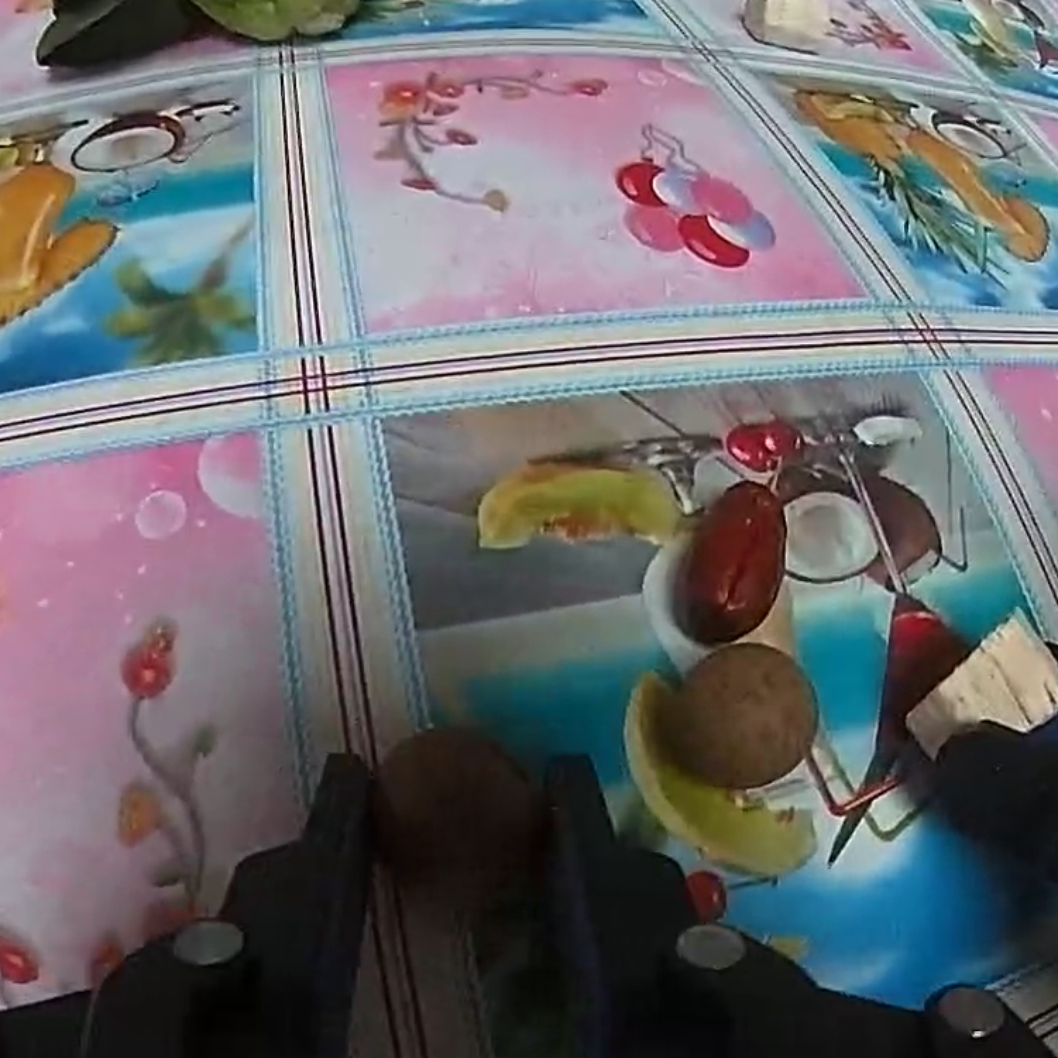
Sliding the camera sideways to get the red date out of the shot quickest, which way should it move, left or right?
left
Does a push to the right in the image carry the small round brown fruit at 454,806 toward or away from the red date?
toward
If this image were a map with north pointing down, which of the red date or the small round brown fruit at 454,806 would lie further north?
the small round brown fruit
